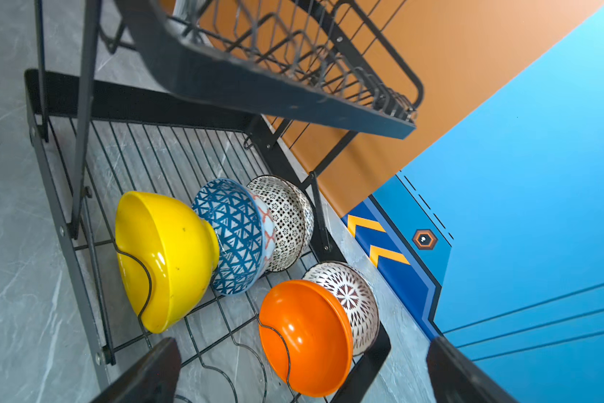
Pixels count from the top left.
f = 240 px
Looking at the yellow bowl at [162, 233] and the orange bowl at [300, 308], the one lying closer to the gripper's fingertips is the yellow bowl.
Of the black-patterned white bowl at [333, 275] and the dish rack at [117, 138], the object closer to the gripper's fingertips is the black-patterned white bowl.
